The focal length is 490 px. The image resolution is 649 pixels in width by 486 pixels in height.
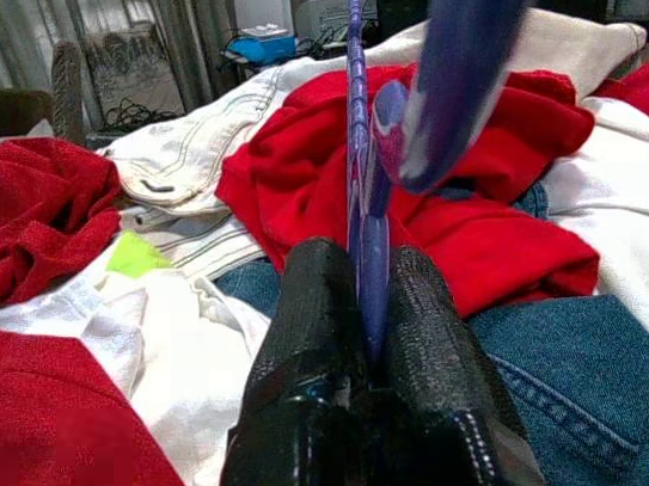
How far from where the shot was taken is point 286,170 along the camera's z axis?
293mm

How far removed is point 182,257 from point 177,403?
0.468ft

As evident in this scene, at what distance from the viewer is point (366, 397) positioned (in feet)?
0.207

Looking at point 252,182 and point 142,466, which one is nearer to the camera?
point 142,466

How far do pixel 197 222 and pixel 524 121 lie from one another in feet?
0.756

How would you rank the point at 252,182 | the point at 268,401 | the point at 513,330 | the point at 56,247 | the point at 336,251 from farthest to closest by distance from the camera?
the point at 252,182 > the point at 56,247 > the point at 513,330 > the point at 336,251 > the point at 268,401

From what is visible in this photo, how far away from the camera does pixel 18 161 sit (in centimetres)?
31.3

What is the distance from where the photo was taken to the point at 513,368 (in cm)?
17.9

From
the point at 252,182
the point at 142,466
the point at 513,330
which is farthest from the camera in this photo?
the point at 252,182

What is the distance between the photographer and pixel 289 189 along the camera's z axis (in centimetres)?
29.4

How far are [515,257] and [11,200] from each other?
0.925ft

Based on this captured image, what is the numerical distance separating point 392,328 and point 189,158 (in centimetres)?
37.4

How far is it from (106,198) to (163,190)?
1.67 inches

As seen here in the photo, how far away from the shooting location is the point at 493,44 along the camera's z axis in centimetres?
4.3

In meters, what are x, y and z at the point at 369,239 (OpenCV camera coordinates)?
(0.007, 0.000, 0.078)

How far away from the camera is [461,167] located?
9.84 inches

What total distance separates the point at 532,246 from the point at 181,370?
162 millimetres

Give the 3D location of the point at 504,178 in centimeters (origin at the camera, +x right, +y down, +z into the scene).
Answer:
(9.5, -3.4, 25.6)

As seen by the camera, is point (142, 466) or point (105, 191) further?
point (105, 191)

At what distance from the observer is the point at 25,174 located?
0.978 ft

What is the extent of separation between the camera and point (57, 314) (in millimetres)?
236

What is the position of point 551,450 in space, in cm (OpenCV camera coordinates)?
(7.7, 7.0, 16.5)
